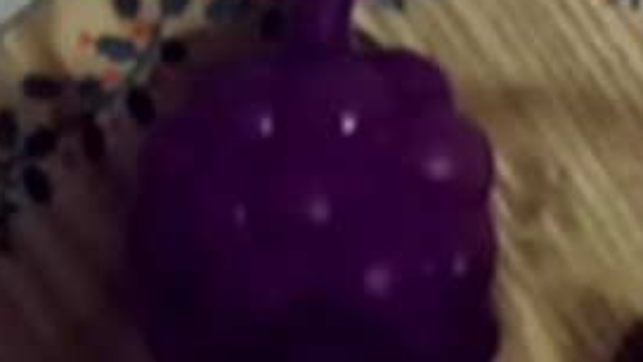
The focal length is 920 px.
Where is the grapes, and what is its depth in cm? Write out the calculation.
Pixel: (325, 311)
Endpoints: (136, 277), (495, 262)
Span in the image = sqrt((495 - 136)^2 + (277 - 262)^2) = 359 px
True span ≈ 6.2 cm
Depth = focal length * true span / span in the image = 920 * 6.2 / 359 = 15.9 cm
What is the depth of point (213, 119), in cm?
14.8
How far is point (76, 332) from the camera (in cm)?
18.6
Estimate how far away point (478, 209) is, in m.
0.150
